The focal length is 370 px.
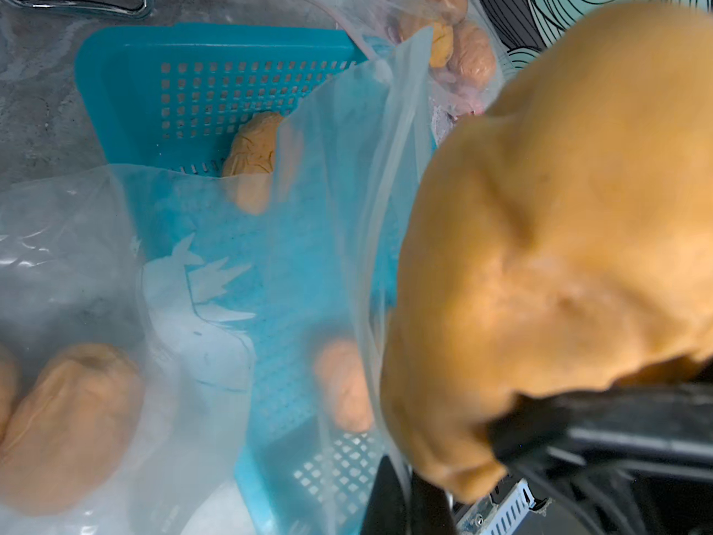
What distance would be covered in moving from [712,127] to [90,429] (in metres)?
0.326

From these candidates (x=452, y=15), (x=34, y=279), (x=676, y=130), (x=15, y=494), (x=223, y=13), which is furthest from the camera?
(x=452, y=15)

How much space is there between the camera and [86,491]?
274mm

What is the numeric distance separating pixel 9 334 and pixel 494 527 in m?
0.515

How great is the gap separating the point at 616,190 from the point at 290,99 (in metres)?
0.360

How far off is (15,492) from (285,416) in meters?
0.164

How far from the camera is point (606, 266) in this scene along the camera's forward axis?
4.5 centimetres

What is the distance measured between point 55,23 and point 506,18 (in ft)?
2.122

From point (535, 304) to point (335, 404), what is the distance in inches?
11.58

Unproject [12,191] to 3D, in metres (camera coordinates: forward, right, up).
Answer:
(0.296, -0.242, 0.052)

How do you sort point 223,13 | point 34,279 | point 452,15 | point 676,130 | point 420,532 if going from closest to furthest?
point 676,130, point 420,532, point 34,279, point 223,13, point 452,15

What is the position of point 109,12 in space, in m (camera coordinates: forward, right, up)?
(0.338, -0.206, 0.203)

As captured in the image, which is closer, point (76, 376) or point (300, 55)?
point (76, 376)

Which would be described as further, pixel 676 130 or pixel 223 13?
pixel 223 13

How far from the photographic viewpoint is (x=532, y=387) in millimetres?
54

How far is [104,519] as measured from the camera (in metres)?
0.289

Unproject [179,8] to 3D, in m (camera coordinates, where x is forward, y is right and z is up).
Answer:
(0.374, -0.167, 0.234)

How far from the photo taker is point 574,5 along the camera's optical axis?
544 millimetres

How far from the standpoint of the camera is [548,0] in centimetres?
57.3

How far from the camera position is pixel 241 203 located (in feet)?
1.098

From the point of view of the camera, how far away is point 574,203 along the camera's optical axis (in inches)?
1.76

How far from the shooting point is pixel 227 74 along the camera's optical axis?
0.305 metres

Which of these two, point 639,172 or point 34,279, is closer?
point 639,172
